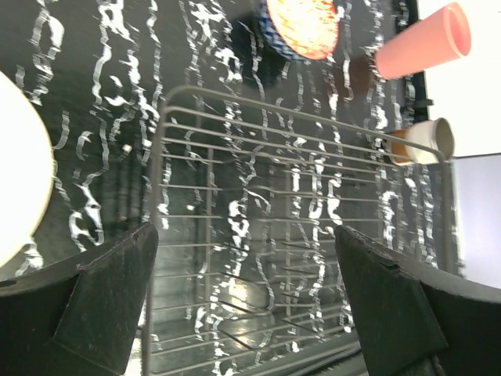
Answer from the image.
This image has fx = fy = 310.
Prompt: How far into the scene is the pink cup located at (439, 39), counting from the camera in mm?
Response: 447 mm

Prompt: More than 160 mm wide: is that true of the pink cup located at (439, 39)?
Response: nope

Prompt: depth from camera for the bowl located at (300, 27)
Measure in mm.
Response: 379 mm

